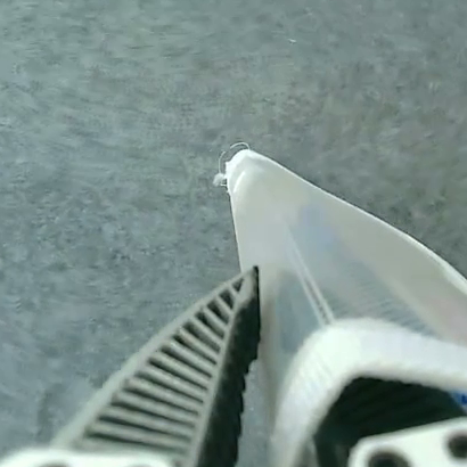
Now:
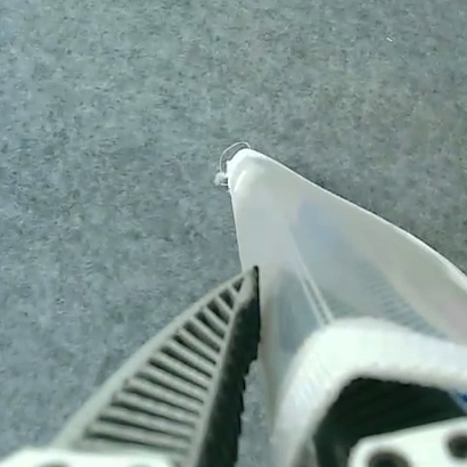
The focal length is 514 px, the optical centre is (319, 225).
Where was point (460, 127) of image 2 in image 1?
[374, 118]
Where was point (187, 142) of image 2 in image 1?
[102, 168]
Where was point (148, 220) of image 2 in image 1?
[71, 251]
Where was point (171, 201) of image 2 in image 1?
[92, 228]
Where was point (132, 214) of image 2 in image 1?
[53, 247]
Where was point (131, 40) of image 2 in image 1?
[33, 73]
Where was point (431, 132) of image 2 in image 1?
[346, 127]
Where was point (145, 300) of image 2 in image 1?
[76, 331]
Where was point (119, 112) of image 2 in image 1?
[28, 146]
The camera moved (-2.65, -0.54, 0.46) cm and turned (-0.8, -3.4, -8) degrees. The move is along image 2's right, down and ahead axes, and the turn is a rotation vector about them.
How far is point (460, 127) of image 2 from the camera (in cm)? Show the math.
Match in image 1: (374, 118)
Lens distortion: small
Corrected for the turn = (374, 118) rotated by (0.8, 3.4, 8) degrees = (420, 120)
Shift in x = 420 - 460 = -40 px
Pixels from centre = 420 - 319 = 101 px
Depth = (focal length * move right - pixels from centre * move ahead) / shift = (514 * (-2.65) - 101 * 0.46) / (-40) = (-1362.1 - 46.46) / (-40) = -1408.56 / (-40) = 35.2 cm
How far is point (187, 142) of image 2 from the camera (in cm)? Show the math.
Match in image 1: (102, 168)
Lens distortion: small
Corrected for the turn = (102, 168) rotated by (0.8, 3.4, 8) degrees = (147, 135)
Shift in x = 147 - 187 = -40 px
Pixels from centre = 147 - 319 = -172 px
Depth = (focal length * move right - pixels from centre * move ahead) / shift = (514 * (-2.65) - (-172) * 0.46) / (-40) = (-1362.1 - (-79.12)) / (-40) = -1282.98 / (-40) = 32.1 cm
